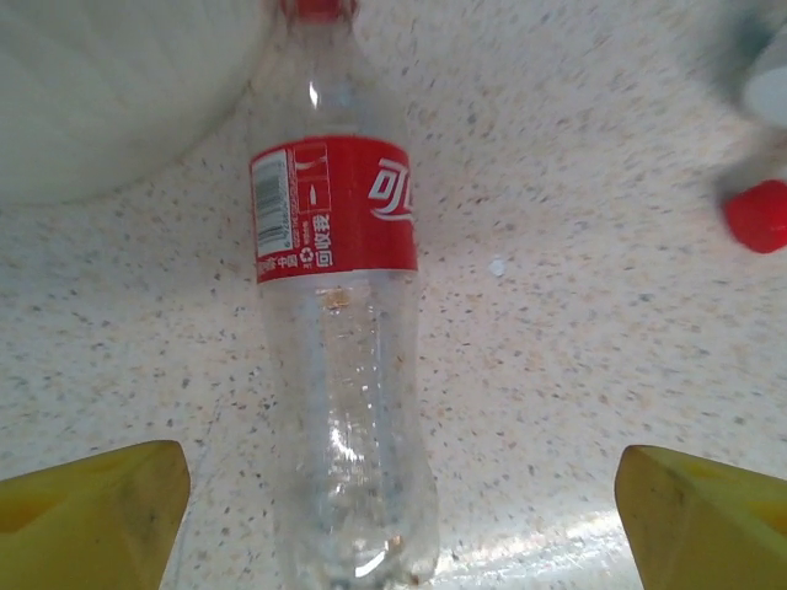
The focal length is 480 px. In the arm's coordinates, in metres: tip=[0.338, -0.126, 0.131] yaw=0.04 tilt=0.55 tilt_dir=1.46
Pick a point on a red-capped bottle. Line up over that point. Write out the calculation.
Red-capped bottle: at (337, 264)
Spot straight below the gripper: (380, 405)
Offset right in the picture ≈ -0.016 m
Offset up in the picture ≈ 0.049 m
Picture right, in the arm's axes = (cos(yaw), sin(yaw)) = (cos(0.04), sin(0.04)) = (0.999, 0.040)
Picture up, in the arm's axes = (-sin(yaw), cos(yaw)) = (-0.040, 0.999)
Move = offset right · picture right + offset up · picture up = -0.016 · (0.999, 0.040) + 0.049 · (-0.040, 0.999) = (-0.018, 0.048) m
Target = tip + move = (0.338, -0.126) + (-0.018, 0.048) = (0.320, -0.078) m
Distance to move = √((-0.018)² + 0.048²) = 0.051 m
Already lined up (within 0.02 m)? 0.051 ≥ 0.02, so no
